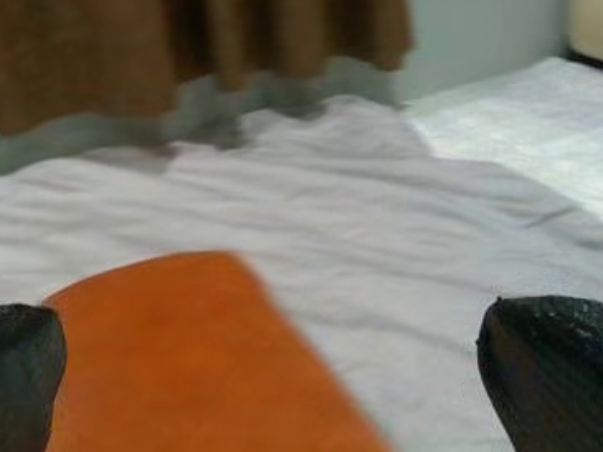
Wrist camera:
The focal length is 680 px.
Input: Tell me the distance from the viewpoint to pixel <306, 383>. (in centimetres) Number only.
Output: 43.7
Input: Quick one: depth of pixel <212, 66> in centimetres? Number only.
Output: 104.6
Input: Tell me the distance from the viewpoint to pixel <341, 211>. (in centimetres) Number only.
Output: 85.3
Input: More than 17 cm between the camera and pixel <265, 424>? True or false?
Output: True
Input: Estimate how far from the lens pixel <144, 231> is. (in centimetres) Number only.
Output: 86.3
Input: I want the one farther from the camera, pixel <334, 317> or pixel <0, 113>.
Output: pixel <0, 113>
